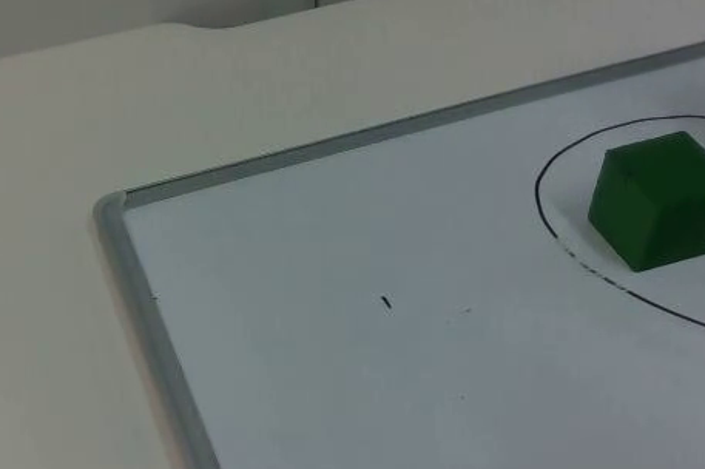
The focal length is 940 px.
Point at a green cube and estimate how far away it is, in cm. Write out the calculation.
Position in the image: (654, 202)
Edges: (651, 138), (651, 269)
Size in the image = 269 − 138 = 131 px
Actual size ≈ 7.1 cm
Distance from the camera = focal length × actual size ÷ size in the image = 940 × 7.1 ÷ 131 = 50.9 cm
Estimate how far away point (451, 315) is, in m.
0.51
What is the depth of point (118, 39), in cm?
72.7
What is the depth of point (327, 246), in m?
0.56
